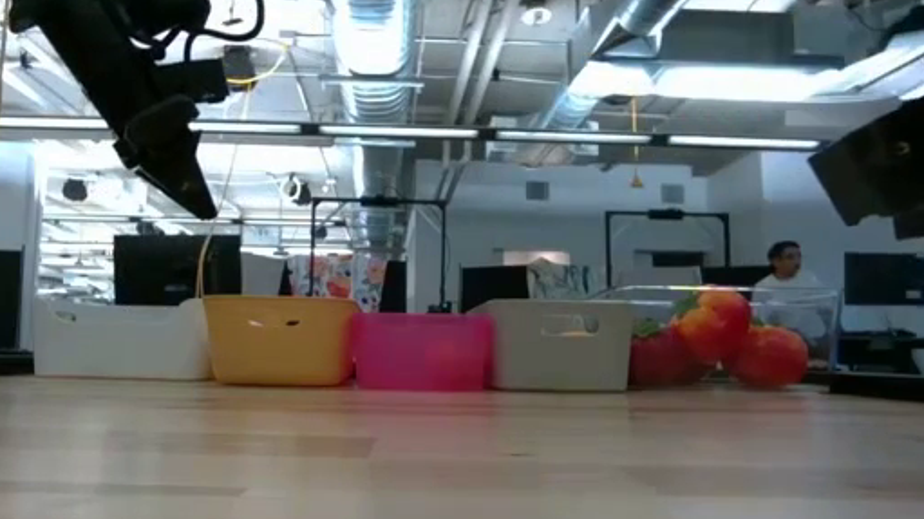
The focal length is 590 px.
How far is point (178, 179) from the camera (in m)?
0.51
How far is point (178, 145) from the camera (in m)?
0.49
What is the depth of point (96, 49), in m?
0.48
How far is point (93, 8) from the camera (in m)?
0.47
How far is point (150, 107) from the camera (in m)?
0.44
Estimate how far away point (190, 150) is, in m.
0.50
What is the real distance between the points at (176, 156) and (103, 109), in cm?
6.8
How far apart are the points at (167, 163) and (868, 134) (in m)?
0.47
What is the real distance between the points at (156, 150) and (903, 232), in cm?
48.6
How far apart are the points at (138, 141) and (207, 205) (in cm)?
10.0
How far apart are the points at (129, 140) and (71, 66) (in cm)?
11.0
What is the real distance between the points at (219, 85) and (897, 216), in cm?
48.5
